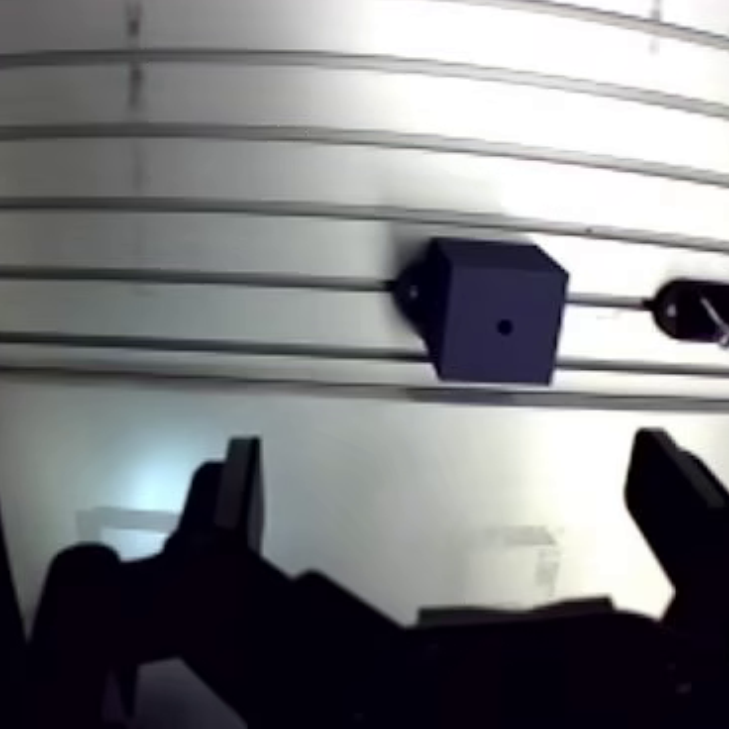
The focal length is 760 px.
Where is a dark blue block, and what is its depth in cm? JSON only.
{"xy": [494, 315], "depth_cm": 45.0}
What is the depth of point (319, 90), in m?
0.46
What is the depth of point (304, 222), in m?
0.50
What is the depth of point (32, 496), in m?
0.57
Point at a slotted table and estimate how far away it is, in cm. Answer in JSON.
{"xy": [270, 161], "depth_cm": 48.1}
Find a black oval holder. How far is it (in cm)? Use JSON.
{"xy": [710, 315], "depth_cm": 50.0}
